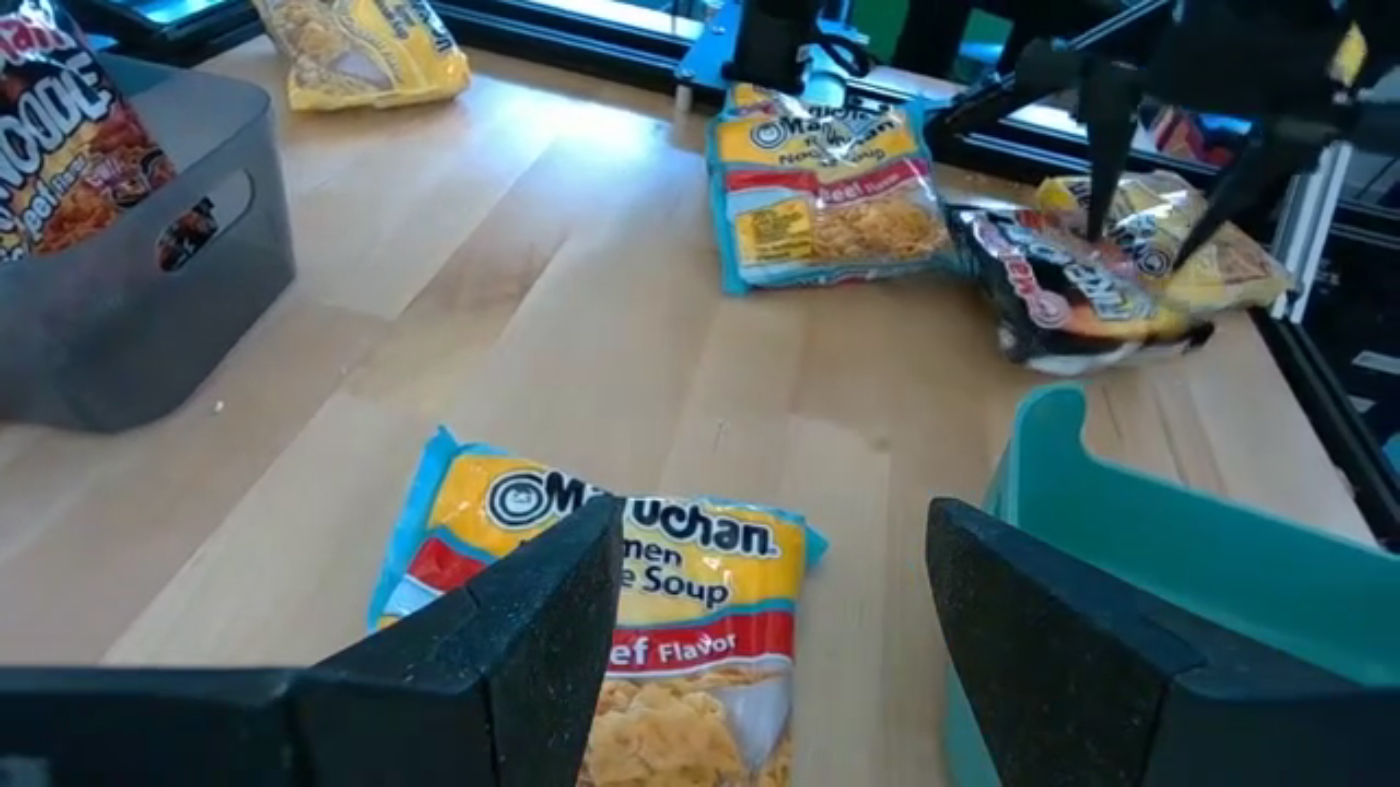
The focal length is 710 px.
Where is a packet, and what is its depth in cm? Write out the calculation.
Location: (372, 51)
Edges: (283, 54), (462, 54)
Apparent size = 462 - 283 = 179 px
Actual size ≈ 11.1 cm
Depth = focal length × actual size / apparent size = 710 × 11.1 / 179 = 44.0 cm
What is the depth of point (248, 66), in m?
0.477
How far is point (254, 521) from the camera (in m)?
0.250
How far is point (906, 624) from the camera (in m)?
0.261
